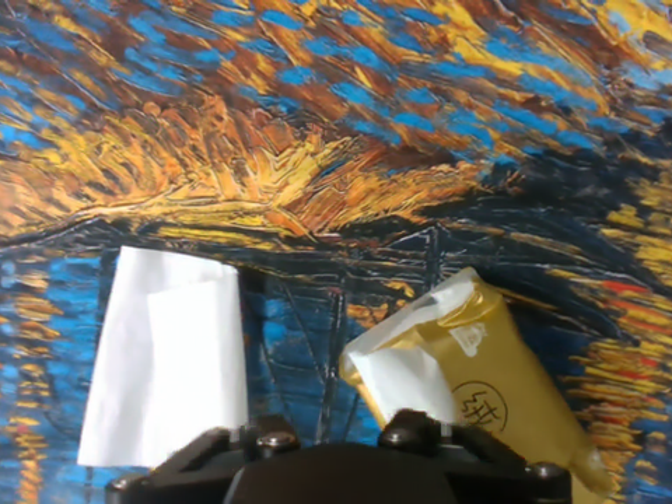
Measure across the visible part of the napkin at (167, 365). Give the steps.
Physical size ≈ 9.0 cm
Edges: (96, 353), (245, 379)
Size in pixels = √((245 − 96)² + (379 − 353)²) = 151 px
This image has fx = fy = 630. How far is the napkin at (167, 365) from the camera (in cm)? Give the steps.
Depth = focal length × physical size / size in pixels = 630 × 9.0 / 151 = 37.5 cm
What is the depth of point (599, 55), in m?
0.343
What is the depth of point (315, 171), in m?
0.361
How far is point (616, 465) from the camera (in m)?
0.365
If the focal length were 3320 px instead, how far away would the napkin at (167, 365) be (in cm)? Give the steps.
Depth = focal length × physical size / size in pixels = 3320 × 9.0 / 151 = 197.9 cm
